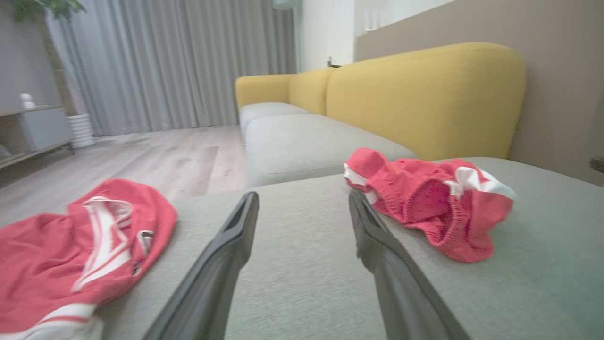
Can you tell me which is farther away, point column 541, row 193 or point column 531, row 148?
point column 531, row 148

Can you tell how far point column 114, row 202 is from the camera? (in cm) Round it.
32 centimetres

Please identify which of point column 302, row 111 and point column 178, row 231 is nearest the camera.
point column 178, row 231

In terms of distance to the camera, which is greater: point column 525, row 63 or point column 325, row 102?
point column 325, row 102

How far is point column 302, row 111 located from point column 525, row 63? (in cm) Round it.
140 centimetres

